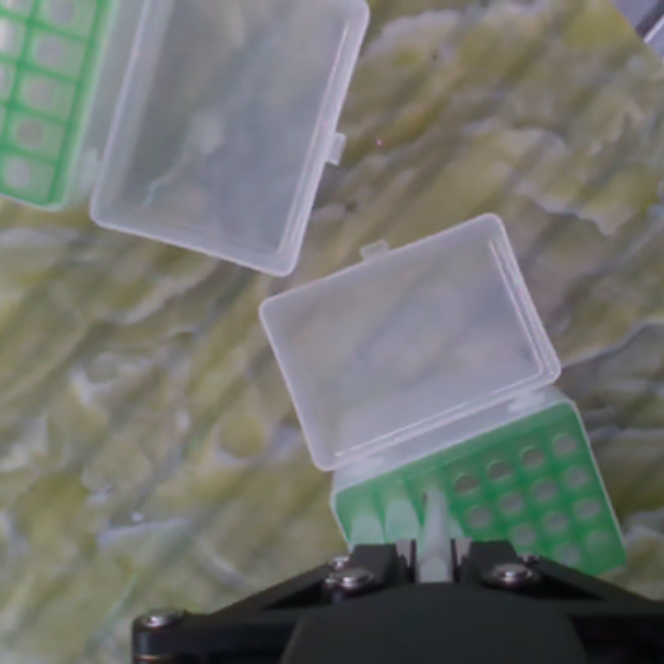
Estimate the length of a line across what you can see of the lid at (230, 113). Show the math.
True size ≈ 9.5 cm
Endpoints: (125, 84), (342, 144)
Size in pixels = √((342 − 125)² + (144 − 84)²) = 225 px
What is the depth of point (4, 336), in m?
0.483
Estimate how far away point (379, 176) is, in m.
0.492
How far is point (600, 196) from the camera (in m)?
0.512
